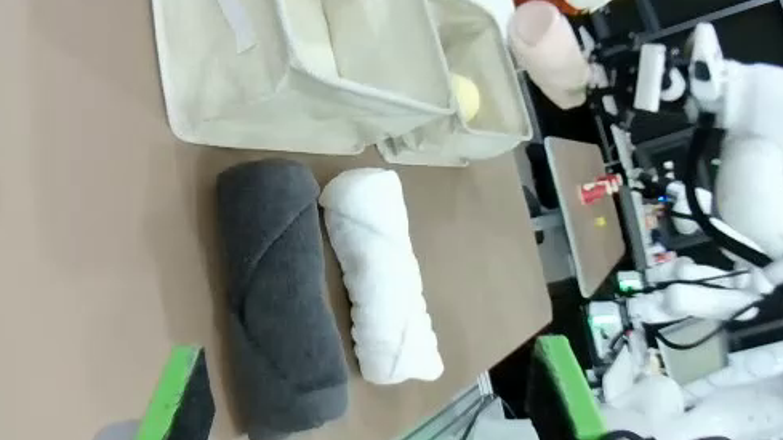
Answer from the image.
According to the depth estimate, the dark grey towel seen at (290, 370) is 40.3 centimetres from the camera.
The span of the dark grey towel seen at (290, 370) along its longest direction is 20.5 centimetres.
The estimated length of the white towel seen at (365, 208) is 20.4 centimetres.
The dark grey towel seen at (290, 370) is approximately 7.4 centimetres in width.
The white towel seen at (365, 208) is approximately 7.1 centimetres in width.
